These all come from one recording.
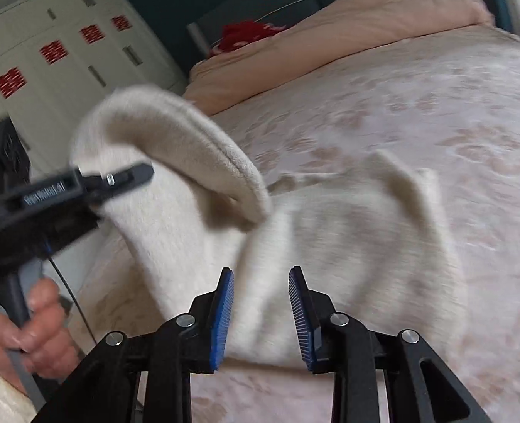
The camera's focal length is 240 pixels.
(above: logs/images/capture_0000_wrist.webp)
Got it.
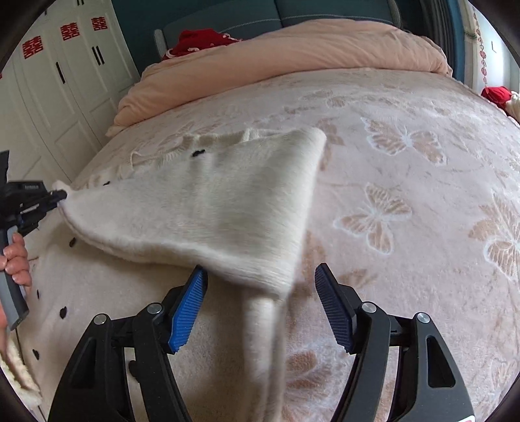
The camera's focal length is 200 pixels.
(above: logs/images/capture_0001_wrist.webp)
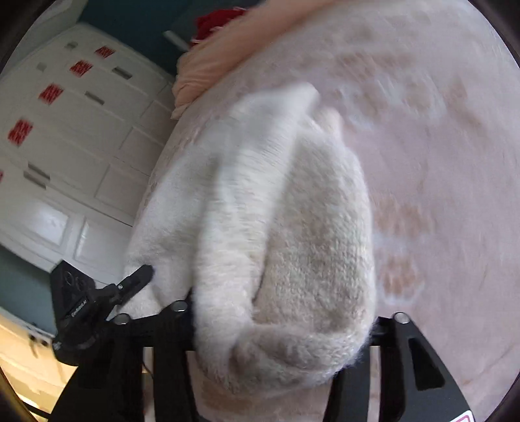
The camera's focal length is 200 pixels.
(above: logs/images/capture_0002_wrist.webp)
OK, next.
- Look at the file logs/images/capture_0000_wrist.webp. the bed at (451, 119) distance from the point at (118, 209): 475 mm
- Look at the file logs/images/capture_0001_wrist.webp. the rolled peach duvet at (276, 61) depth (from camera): 533 mm
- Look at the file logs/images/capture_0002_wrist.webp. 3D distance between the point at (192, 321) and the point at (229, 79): 776 mm
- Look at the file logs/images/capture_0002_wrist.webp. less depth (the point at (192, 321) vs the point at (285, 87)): the point at (192, 321)
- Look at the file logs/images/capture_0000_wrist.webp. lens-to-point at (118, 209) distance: 173 mm
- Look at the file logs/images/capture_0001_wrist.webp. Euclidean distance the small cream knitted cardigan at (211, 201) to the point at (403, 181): 179 mm
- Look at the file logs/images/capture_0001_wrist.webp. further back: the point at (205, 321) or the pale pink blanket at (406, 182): the pale pink blanket at (406, 182)
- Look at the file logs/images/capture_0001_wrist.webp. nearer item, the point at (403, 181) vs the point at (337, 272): the point at (337, 272)
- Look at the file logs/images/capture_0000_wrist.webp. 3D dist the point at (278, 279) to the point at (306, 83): 706 mm
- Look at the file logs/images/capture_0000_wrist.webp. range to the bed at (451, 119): 280 mm
